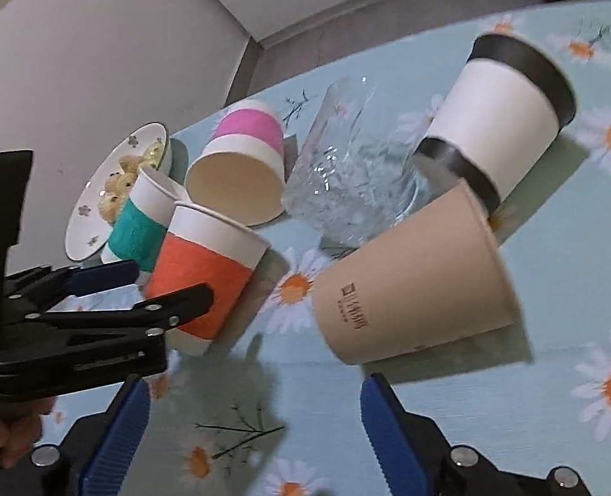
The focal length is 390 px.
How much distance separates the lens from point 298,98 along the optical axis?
36.7 centimetres

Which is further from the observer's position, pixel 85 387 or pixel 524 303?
pixel 524 303

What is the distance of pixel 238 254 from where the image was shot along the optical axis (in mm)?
242

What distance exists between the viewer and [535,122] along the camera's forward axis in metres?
0.17

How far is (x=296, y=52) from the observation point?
1345 millimetres

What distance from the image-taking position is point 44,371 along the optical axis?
0.12 m

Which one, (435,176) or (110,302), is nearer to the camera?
(435,176)

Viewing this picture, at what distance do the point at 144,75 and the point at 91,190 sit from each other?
2.111 ft

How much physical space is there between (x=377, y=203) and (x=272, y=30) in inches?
59.39

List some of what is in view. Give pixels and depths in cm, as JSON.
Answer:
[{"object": "brown cup", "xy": [417, 289], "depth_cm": 15.0}]

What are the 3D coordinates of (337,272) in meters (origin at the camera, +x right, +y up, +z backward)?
(0.015, -0.011, -0.179)

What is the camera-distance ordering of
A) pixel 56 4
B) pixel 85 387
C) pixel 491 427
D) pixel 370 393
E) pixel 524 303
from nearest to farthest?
pixel 370 393 → pixel 85 387 → pixel 491 427 → pixel 524 303 → pixel 56 4

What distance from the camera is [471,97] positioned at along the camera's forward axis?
6.96 inches

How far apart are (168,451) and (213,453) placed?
0.148 ft

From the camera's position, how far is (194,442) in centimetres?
23.1

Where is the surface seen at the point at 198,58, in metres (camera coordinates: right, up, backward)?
(-0.345, 0.668, -1.180)

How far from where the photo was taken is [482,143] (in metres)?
0.17

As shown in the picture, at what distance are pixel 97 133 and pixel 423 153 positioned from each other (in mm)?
864
